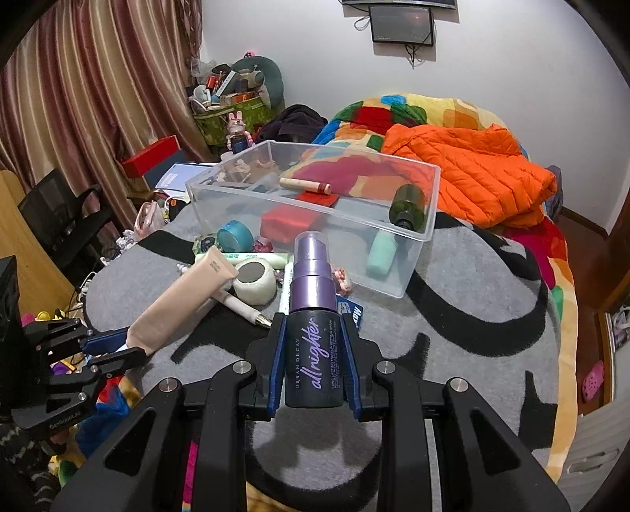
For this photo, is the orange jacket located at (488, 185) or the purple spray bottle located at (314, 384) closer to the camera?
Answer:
the purple spray bottle
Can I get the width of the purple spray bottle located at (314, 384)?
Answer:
0.9 inches
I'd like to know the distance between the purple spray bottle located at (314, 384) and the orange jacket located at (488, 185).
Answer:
20.1 inches
